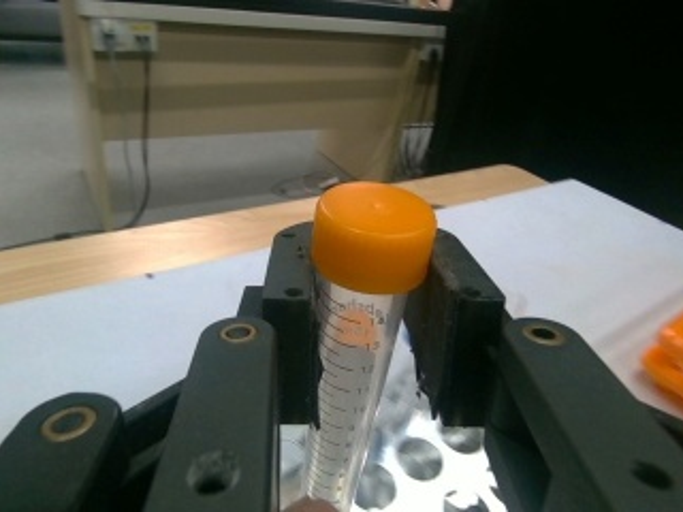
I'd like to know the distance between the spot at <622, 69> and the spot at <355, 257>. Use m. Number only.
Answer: 1.336
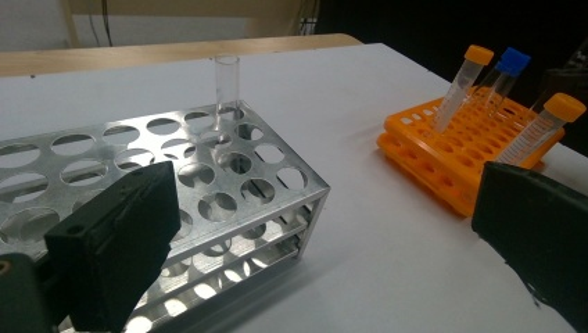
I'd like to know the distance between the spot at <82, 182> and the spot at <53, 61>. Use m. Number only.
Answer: 0.331
